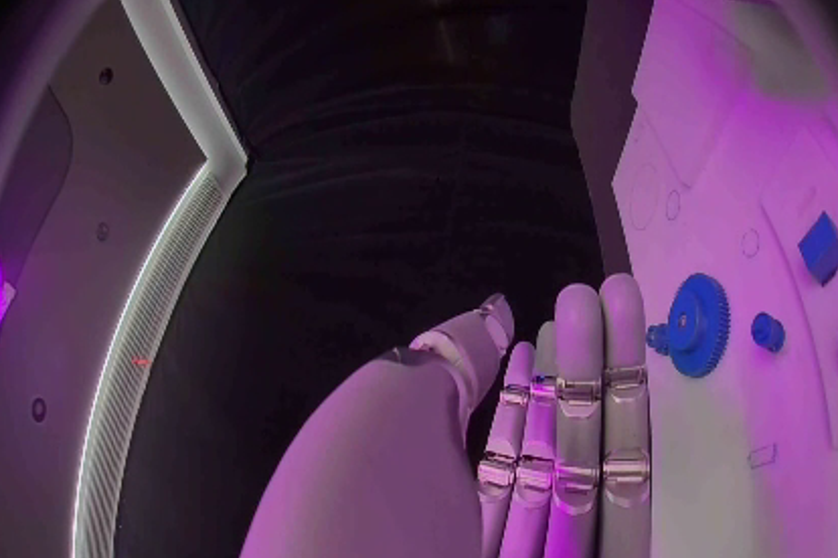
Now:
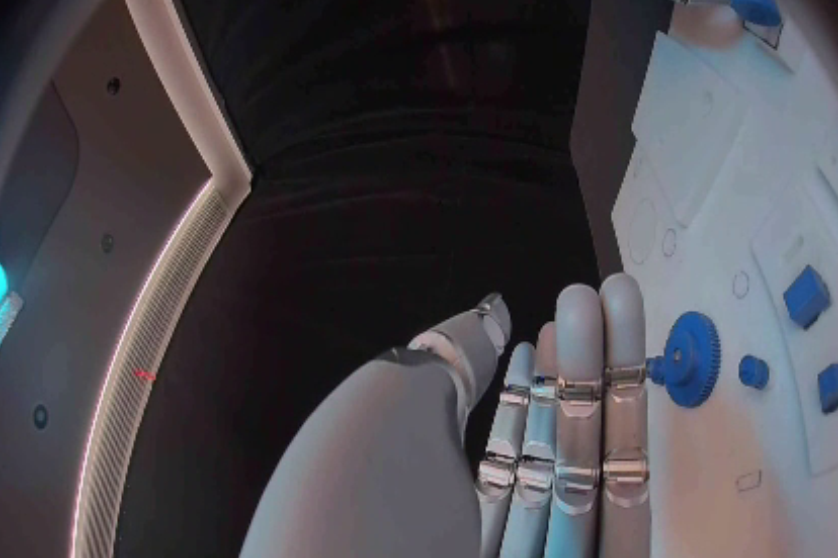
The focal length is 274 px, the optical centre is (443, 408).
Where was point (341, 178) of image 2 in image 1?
[337, 157]
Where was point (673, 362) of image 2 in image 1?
[678, 328]
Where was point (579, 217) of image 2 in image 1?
[581, 192]
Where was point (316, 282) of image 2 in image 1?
[312, 261]
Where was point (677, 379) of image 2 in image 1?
[682, 345]
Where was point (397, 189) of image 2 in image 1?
[394, 165]
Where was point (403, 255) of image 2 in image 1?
[400, 232]
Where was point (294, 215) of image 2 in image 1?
[290, 195]
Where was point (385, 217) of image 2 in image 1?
[382, 194]
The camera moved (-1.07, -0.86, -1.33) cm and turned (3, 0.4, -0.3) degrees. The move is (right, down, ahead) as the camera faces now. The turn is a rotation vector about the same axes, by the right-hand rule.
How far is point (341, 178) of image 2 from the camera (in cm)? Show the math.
In image 1: (337, 157)
Lens distortion: too large to triangulate
Depth ≈ 99.5 cm
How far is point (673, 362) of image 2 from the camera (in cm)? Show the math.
In image 1: (678, 328)
Lens distortion: too large to triangulate
Depth ≈ 16.8 cm
